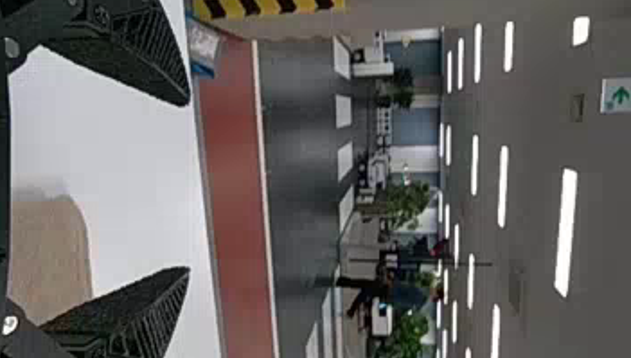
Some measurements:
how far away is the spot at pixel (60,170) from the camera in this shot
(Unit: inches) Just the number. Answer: 12.6
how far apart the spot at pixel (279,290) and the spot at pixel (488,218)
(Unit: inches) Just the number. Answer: 195.5
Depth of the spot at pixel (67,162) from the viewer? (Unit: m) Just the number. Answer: 0.325
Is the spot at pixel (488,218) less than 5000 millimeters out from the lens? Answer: No.
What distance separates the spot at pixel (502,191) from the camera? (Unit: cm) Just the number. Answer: 606.0
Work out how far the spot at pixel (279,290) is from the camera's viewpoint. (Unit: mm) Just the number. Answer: 3822
